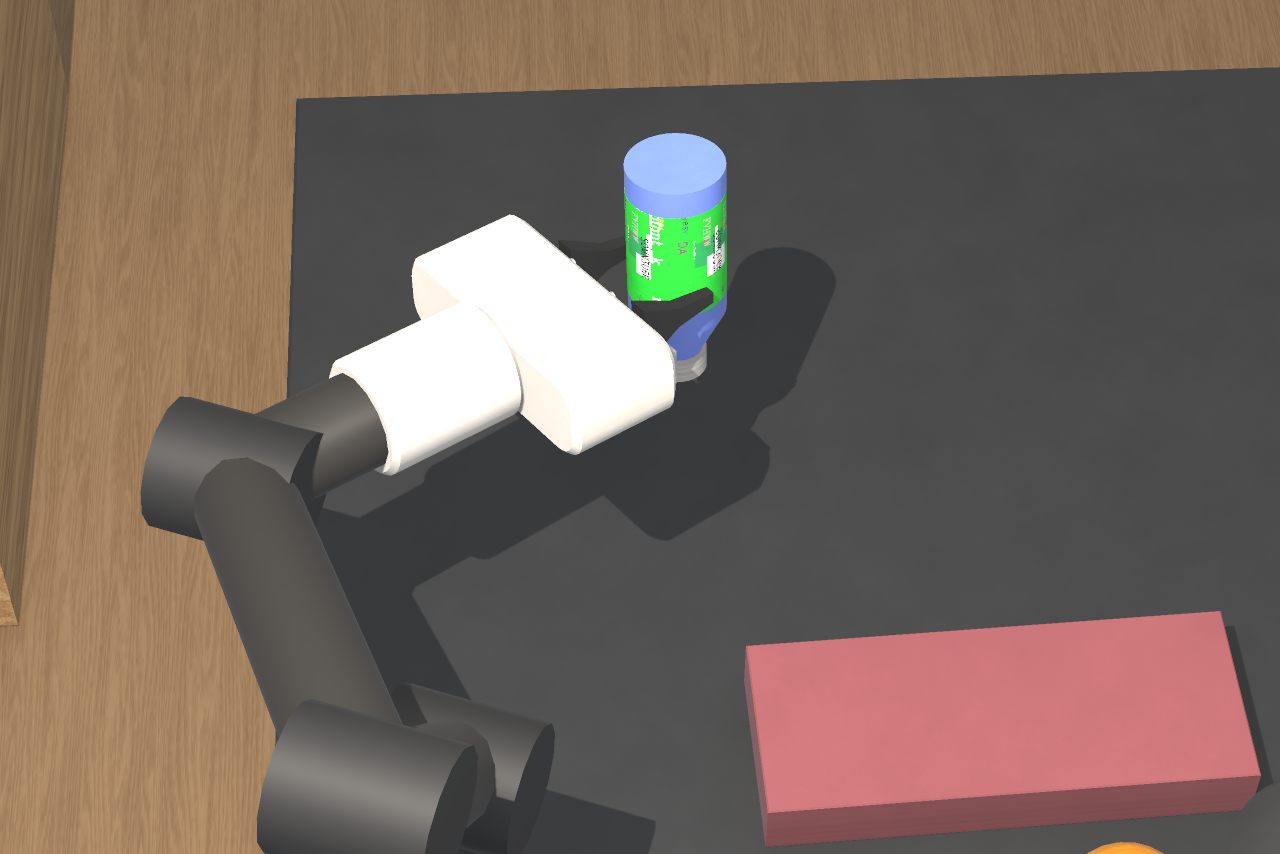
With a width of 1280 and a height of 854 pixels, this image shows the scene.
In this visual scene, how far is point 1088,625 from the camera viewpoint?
1.621 m

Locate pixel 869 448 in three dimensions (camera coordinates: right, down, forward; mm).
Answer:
(130, 12, 1737)

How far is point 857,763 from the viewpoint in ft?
5.147

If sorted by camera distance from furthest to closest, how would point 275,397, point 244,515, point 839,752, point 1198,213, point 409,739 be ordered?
point 275,397 → point 1198,213 → point 839,752 → point 244,515 → point 409,739

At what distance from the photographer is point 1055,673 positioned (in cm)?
160.2

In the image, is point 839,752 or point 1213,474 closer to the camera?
point 839,752

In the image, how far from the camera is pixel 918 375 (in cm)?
177.0

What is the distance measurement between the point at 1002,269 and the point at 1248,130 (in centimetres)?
19.5

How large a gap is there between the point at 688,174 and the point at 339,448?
0.741 feet

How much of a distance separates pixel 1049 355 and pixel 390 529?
397 mm

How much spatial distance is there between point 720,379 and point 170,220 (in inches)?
46.07

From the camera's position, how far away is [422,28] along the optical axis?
2974 millimetres

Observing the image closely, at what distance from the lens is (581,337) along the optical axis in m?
1.503

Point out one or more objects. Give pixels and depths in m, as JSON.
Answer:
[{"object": "bottle", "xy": [678, 233], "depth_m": 1.534}]

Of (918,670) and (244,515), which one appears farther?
(918,670)

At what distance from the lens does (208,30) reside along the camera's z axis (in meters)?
2.972

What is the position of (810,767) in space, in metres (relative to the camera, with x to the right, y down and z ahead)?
(0.087, 0.174, 1.567)

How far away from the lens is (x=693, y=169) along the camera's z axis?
1.533 metres
